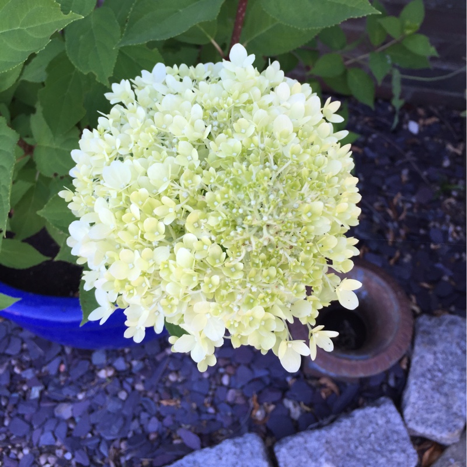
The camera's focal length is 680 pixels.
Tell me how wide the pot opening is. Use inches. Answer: 2.3 inches
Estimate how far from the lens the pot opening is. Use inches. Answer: 29.6 inches
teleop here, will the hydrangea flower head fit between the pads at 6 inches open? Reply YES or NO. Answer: NO
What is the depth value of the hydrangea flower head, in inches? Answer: 16.9 inches
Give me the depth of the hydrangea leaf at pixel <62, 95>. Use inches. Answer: 21.2 inches
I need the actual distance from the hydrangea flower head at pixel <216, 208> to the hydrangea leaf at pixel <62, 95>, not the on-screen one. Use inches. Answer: 7.5 inches
